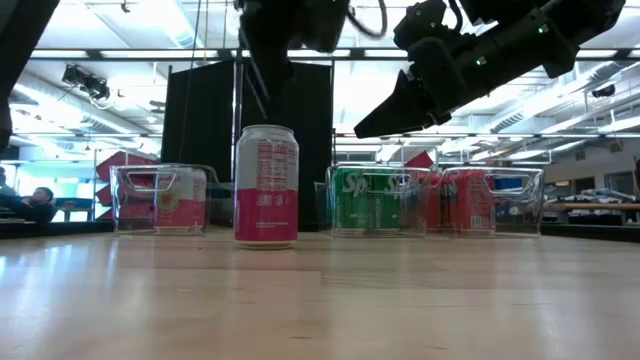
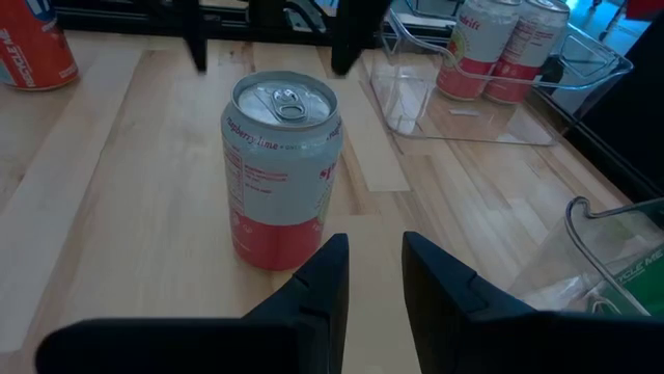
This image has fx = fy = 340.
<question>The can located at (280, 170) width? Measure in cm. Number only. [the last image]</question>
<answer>6.0</answer>
